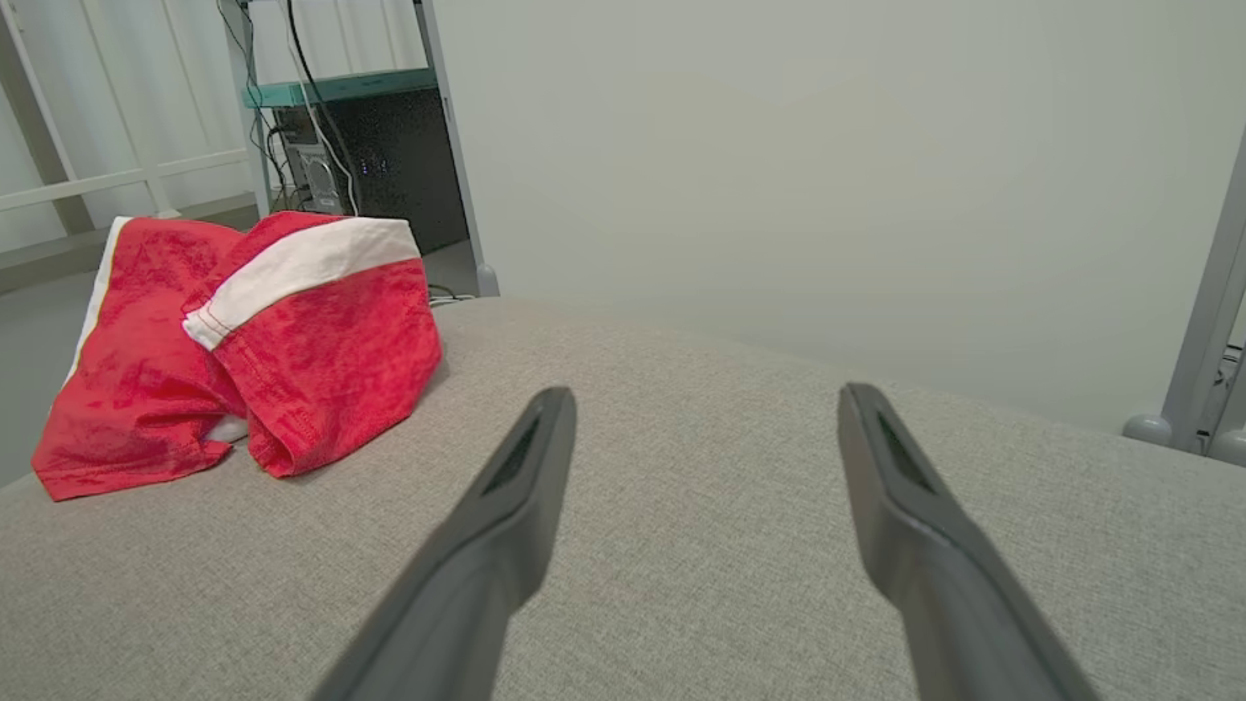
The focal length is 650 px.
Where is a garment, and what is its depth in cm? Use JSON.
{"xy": [246, 349], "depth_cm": 37.0}
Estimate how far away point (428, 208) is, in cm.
200.7
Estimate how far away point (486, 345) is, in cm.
51.2
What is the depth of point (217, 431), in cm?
39.3
